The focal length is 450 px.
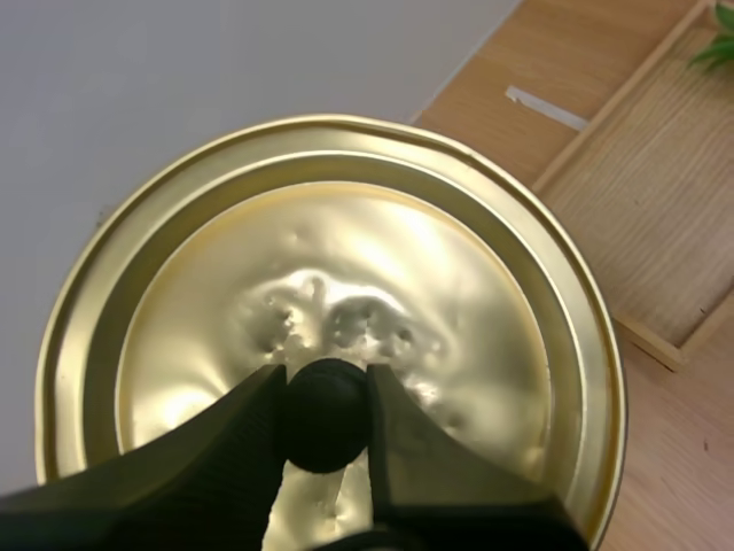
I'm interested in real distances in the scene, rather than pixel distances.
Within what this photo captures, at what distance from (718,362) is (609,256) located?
99 millimetres

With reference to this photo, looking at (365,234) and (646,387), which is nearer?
(365,234)

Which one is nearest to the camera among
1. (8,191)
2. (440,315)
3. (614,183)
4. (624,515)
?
(440,315)

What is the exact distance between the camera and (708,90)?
13.78 inches

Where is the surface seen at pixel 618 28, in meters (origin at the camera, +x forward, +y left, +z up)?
(0.404, -0.223, 0.226)

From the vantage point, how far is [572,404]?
0.132 meters

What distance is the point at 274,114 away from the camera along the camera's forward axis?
1.078 ft

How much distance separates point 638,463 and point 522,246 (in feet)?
0.819

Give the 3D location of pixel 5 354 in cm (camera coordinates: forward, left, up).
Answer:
(29.2, 24.5, -5.3)

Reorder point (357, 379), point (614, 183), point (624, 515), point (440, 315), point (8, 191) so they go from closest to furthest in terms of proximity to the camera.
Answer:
1. point (357, 379)
2. point (440, 315)
3. point (8, 191)
4. point (624, 515)
5. point (614, 183)

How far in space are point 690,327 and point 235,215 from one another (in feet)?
1.025

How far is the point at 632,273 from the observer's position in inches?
12.91

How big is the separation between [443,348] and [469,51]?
15.68 inches

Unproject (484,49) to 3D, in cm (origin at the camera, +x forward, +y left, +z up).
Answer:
(44.9, -11.1, 22.7)

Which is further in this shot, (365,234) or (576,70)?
(576,70)

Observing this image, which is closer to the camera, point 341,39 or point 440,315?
point 440,315

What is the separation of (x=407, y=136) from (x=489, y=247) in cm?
4.3

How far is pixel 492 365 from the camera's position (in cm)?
14.0

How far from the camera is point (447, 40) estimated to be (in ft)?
1.354

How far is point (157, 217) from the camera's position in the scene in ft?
0.445

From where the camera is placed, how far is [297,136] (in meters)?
0.137

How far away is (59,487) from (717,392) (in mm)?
362

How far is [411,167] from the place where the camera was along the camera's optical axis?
13.5cm
